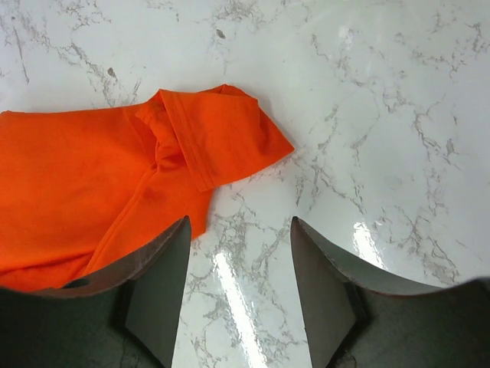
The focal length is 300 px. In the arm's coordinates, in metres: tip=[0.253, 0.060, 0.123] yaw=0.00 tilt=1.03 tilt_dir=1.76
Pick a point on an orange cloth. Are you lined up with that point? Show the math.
Orange cloth: at (96, 180)
Going straight down, the gripper lands at: (279, 226)
Offset right in the image ≈ -0.168 m
Offset up in the image ≈ 0.043 m
Image right, in the arm's axes = (cos(yaw), sin(yaw)) = (cos(0.00), sin(0.00)) = (1.000, 0.000)
Image up, in the arm's axes = (-sin(yaw), cos(yaw)) = (0.000, 1.000)
Move = offset right * image right + offset up * image up = -0.168 * (1.000, 0.000) + 0.043 * (0.000, 1.000) = (-0.168, 0.043) m
New position = tip + move = (0.253, 0.060) + (-0.168, 0.043) = (0.085, 0.103) m
Length of the move = sqrt((-0.168)^2 + 0.043^2) = 0.173 m
Lined up (within 0.02 m)? 0.173 >= 0.02, so no
